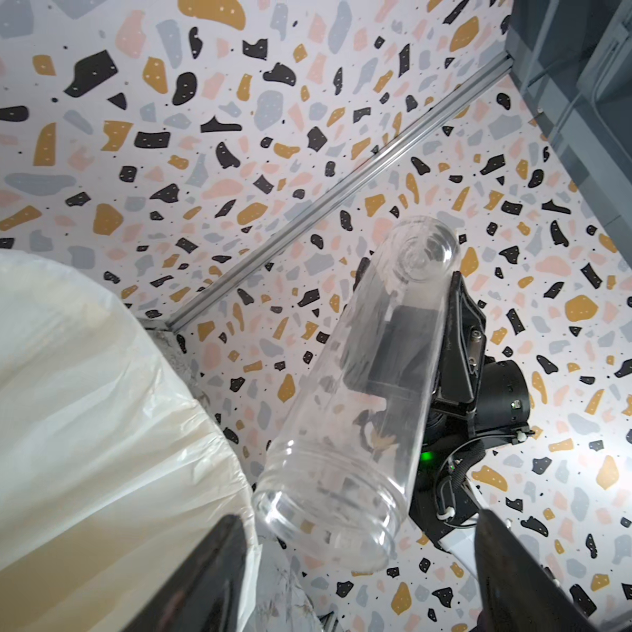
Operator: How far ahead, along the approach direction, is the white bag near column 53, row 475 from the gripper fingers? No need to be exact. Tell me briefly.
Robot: Approximately 12 centimetres.
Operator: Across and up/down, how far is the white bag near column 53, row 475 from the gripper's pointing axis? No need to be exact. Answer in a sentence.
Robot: It's 22 centimetres left and 11 centimetres down.
